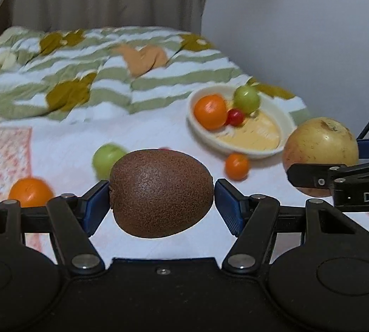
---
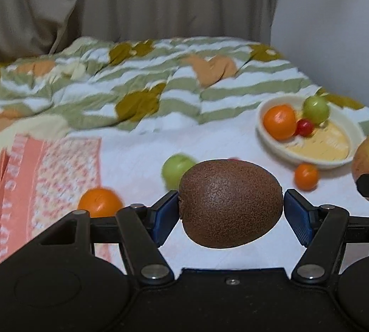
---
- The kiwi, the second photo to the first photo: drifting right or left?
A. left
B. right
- A
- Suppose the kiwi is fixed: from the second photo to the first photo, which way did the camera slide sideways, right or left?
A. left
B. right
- B
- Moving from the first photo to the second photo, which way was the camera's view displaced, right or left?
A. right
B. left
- B
